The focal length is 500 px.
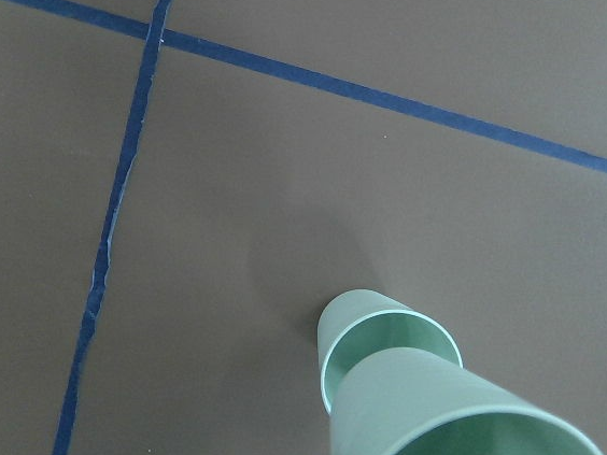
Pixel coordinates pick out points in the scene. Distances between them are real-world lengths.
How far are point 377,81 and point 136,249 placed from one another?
18.9 centimetres

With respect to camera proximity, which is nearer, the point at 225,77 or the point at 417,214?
the point at 225,77

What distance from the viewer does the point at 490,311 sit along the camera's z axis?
0.352 metres

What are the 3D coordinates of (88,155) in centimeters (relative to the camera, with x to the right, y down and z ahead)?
(-13.3, -4.5, 30.9)

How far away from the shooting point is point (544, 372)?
0.362m

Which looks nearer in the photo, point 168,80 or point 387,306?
point 387,306

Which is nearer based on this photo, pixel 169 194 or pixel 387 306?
pixel 387 306

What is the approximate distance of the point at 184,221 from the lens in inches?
12.62

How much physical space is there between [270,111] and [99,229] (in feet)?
0.431

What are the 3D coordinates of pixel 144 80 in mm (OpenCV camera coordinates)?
(-98, -91, 307)

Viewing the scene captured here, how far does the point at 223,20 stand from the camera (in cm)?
30.8

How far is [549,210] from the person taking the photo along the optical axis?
0.348 meters

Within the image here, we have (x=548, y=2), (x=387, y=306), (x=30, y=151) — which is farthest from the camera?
(x=548, y=2)

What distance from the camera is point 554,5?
32.9 centimetres

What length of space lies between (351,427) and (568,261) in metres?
0.256

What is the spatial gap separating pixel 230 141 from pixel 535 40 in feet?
0.697

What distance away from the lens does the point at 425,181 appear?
0.335m

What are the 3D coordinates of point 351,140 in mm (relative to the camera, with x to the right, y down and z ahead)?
(31, -57, 326)

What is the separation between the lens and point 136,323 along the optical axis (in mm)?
325

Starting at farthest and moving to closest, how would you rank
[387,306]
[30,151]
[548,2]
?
[548,2], [30,151], [387,306]

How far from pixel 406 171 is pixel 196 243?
5.75 inches

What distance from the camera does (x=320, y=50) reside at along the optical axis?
0.316 meters

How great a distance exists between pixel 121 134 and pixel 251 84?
3.41 inches
